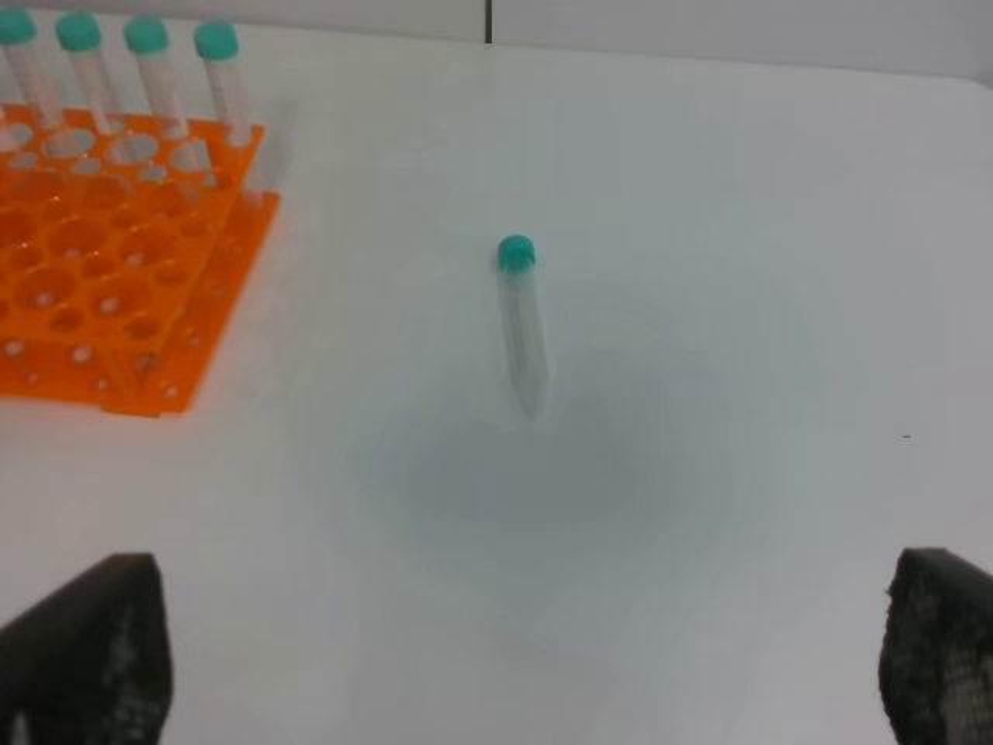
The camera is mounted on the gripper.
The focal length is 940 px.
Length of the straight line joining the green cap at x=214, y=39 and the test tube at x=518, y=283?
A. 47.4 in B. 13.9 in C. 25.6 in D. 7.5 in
D.

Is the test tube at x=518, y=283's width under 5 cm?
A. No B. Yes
B.

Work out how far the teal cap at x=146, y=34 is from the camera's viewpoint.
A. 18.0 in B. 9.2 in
A.

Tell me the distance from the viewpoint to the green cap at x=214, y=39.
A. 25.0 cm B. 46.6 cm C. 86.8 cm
B.

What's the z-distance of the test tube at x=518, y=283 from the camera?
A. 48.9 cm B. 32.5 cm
A.

